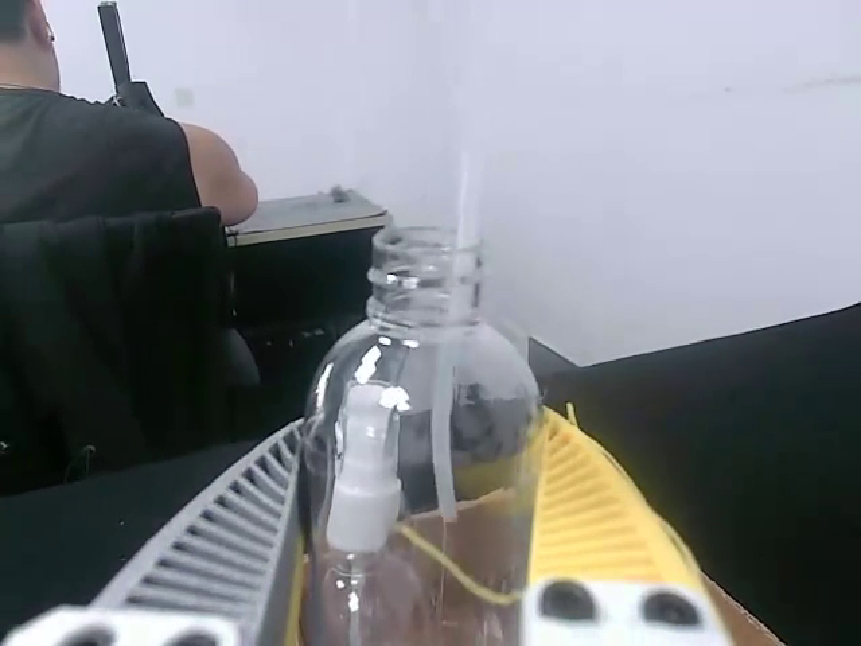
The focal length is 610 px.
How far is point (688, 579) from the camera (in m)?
0.082
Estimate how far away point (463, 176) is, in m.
1.755
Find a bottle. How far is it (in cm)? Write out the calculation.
Location: (479, 464)
Edge pixels: (306, 420), (540, 448)
Apparent size = √((540 − 306)² + (448 − 420)²) = 236 px
Real size ≈ 4.1 cm
Depth = focal length × real size / apparent size = 610 × 4.1 / 236 = 10.6 cm
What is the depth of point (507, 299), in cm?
169.7
